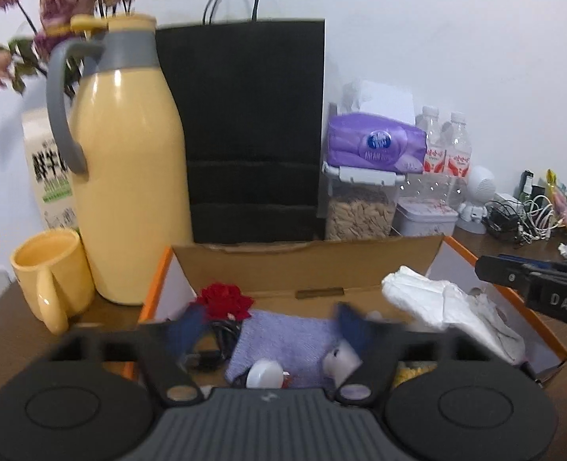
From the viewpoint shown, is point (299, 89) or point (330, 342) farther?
point (299, 89)

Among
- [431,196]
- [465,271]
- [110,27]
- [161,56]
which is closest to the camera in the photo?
[110,27]

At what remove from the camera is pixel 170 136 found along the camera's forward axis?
10.67 inches

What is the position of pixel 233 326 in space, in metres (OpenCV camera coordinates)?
(-0.043, 0.084, 0.247)

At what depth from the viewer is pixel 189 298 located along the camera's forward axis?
0.29 meters

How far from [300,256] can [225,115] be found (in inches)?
8.36

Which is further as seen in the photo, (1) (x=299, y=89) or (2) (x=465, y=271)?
(1) (x=299, y=89)

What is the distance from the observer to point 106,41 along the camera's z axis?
20.2cm

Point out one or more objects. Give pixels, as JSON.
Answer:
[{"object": "orange box", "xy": [549, 336]}]

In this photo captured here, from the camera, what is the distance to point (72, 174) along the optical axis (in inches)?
9.24

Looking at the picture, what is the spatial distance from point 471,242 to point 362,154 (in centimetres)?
29.9

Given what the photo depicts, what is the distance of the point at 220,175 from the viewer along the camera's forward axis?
1.316ft

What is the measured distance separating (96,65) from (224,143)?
0.21 metres

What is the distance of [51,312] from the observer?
0.678 feet

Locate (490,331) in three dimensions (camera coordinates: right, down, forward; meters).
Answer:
(0.136, 0.065, 0.149)

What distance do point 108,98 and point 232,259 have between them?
0.20 m

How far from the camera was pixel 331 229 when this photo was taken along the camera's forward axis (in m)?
0.43

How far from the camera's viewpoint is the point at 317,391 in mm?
61
